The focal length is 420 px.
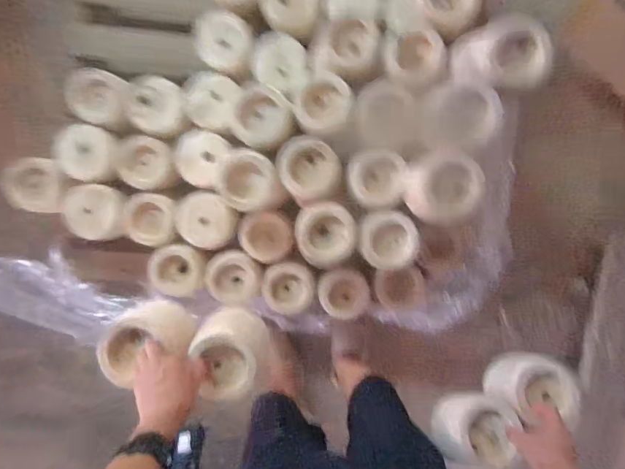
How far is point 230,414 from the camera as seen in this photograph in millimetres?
1273

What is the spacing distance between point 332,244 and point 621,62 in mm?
990

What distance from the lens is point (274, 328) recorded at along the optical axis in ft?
3.932

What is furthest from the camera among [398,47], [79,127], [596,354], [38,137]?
[38,137]

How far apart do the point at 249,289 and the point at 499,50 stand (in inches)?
29.13

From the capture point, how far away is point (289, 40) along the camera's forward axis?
976 mm

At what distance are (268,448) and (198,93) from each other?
0.764 meters

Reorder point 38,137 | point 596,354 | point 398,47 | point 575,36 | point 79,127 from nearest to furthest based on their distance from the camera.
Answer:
point 398,47
point 79,127
point 596,354
point 575,36
point 38,137

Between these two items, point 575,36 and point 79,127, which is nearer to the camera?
point 79,127

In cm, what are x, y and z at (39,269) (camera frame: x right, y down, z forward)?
(-77.8, 9.9, 121.7)

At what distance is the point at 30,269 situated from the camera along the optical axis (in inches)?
47.57

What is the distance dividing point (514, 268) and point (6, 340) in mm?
1555

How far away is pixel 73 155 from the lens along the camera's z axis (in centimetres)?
97.2

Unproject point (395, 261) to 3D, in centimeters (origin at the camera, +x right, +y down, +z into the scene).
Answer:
(18.5, 5.9, 92.3)

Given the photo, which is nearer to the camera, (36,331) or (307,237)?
(307,237)

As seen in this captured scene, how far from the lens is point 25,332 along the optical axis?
1.289 m

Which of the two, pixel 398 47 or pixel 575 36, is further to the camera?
pixel 575 36

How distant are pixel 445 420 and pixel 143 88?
3.132 ft

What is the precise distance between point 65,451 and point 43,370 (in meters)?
0.264

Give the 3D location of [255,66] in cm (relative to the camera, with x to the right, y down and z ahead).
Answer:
(-13.3, -39.1, 97.9)

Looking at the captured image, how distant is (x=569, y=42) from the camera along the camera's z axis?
1.279 m

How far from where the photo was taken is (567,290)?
1.153m

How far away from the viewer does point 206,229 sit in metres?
1.015
